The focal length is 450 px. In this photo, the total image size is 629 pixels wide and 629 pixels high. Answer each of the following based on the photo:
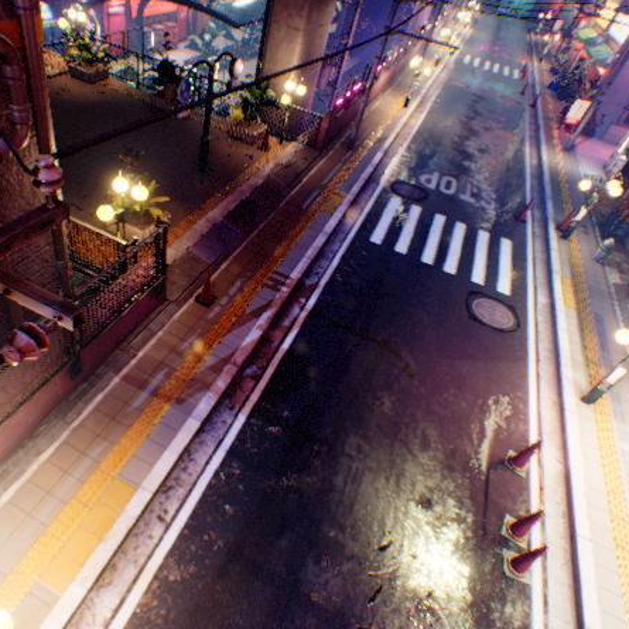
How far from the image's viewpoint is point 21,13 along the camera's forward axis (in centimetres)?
480

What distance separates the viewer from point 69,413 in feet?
23.0

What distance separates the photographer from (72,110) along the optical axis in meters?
14.0

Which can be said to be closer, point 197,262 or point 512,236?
point 197,262

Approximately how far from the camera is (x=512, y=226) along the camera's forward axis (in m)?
16.2

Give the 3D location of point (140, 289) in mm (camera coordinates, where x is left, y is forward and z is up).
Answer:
(3056, 7587, 460)

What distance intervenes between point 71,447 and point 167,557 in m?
2.18

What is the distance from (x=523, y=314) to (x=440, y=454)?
563 centimetres

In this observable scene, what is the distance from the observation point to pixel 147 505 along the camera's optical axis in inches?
258

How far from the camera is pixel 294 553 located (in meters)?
6.79

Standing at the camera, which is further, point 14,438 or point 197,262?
point 197,262

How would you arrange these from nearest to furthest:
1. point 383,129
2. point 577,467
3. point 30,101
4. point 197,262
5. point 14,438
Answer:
1. point 30,101
2. point 14,438
3. point 577,467
4. point 197,262
5. point 383,129

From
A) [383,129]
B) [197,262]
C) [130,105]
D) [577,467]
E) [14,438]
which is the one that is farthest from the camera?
[383,129]

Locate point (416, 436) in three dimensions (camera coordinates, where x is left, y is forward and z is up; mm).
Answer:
(-1840, 8875, -2235)

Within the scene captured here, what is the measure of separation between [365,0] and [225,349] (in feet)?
201

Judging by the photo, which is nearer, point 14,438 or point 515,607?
point 14,438

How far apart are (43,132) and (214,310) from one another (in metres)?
4.72

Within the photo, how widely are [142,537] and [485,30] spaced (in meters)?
58.4

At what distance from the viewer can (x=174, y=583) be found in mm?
6076

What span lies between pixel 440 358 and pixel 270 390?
411 centimetres

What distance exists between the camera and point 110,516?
6.19 meters

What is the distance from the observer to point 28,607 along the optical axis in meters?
5.26

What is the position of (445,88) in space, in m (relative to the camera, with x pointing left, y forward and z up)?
(-7.89, 28.00, 13.92)
